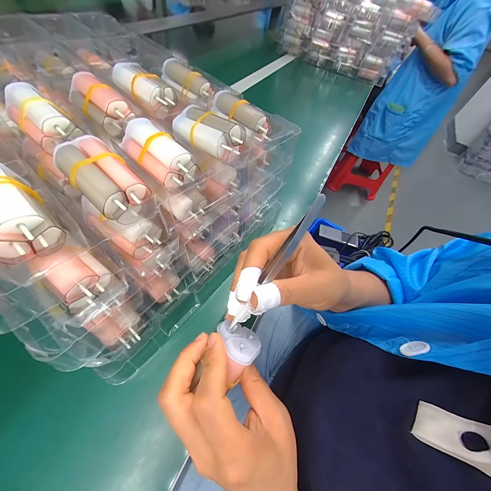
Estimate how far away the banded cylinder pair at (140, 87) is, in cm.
23.5
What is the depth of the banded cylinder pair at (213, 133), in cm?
19.8
